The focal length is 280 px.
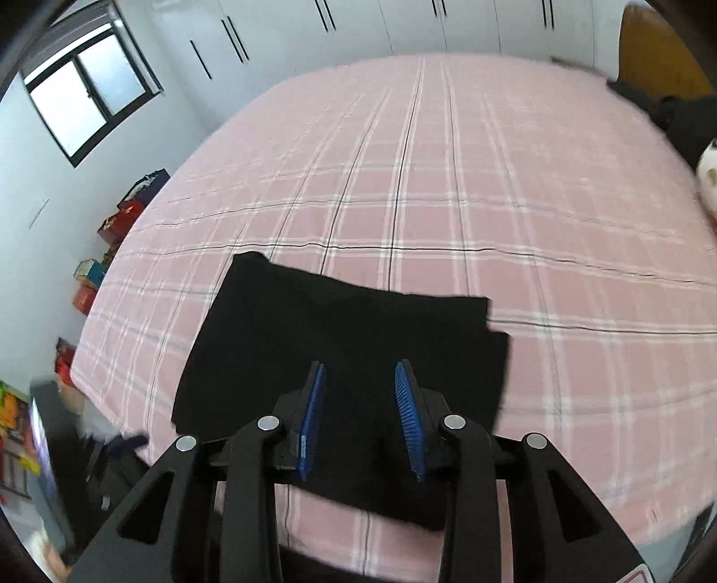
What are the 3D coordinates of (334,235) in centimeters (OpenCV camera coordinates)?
(-3.5, -8.8, 35.5)

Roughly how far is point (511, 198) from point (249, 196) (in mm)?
444

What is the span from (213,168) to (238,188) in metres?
0.22

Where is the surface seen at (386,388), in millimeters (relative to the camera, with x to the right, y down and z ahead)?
(23, 78, 239)

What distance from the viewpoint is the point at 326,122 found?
547 millimetres

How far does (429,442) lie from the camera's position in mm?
78

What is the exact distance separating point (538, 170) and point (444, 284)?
270 millimetres

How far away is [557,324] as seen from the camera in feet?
0.73

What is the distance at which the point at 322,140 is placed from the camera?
0.50 m

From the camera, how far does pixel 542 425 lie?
0.19 meters

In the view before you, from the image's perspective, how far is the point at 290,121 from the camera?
615 millimetres

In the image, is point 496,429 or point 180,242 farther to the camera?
point 180,242

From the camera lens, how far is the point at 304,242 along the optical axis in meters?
0.36

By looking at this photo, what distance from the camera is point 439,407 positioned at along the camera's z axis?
95mm

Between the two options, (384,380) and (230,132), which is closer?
(384,380)

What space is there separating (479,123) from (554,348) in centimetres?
44.6

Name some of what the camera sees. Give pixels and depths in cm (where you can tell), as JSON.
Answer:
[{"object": "pants", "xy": [313, 340]}, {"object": "dark-framed window", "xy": [85, 93]}, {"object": "dark paper bag", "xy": [148, 186], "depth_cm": 128.3}]

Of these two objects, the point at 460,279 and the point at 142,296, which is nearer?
the point at 460,279
